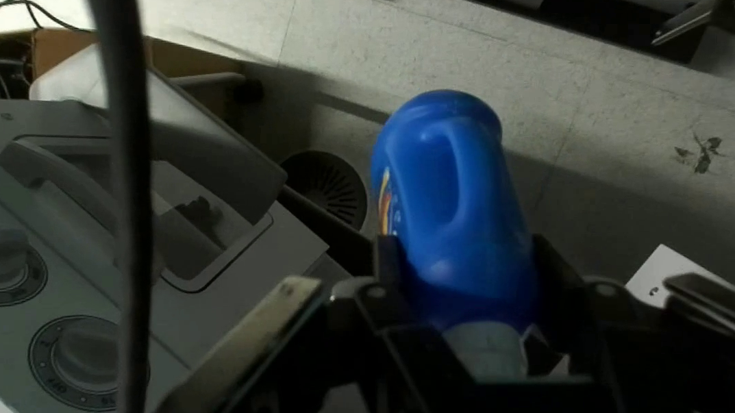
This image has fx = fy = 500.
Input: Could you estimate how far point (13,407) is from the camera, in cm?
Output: 20 cm
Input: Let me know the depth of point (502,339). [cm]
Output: 13 cm
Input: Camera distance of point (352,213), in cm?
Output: 116 cm
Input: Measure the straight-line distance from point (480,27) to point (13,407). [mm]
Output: 966 mm
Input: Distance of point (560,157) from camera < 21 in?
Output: no
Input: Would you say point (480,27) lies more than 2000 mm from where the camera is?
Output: no
